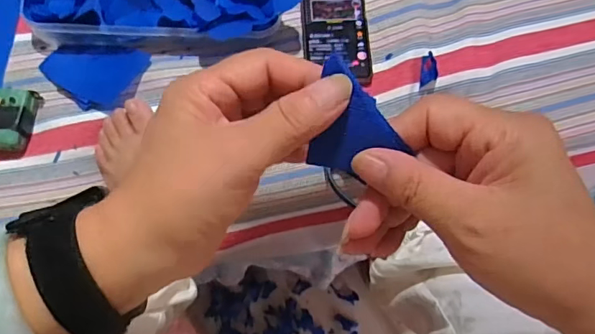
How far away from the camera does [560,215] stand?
185 millimetres

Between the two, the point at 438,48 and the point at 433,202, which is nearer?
the point at 433,202

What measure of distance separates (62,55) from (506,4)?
1.756 feet

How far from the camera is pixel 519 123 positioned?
0.196m

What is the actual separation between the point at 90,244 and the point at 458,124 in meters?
0.158

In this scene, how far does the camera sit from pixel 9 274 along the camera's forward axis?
0.175m

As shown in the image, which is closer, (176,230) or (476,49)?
(176,230)

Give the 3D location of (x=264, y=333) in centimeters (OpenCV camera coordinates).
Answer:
(-6.7, 31.5, 90.8)

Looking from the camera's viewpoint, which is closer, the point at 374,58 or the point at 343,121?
the point at 343,121

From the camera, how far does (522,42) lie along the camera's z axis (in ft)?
1.898

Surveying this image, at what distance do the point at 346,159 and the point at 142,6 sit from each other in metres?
0.415

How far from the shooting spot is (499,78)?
0.567m

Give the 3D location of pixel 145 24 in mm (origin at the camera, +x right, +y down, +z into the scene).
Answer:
(-177, -166, 535)

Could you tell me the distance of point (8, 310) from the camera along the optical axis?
0.556 feet

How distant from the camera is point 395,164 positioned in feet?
0.696

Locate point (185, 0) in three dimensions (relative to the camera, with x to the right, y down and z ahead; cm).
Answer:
(-12.9, -18.9, 52.7)

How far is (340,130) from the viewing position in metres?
0.217

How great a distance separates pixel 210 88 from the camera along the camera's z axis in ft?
0.672

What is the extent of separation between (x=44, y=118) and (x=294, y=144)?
43.7 cm

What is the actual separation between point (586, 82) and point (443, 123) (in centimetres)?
44.4

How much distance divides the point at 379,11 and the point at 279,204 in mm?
262

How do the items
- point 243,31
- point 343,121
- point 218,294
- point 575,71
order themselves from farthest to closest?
point 218,294 > point 575,71 > point 243,31 > point 343,121

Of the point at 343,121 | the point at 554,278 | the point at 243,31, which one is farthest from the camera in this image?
the point at 243,31
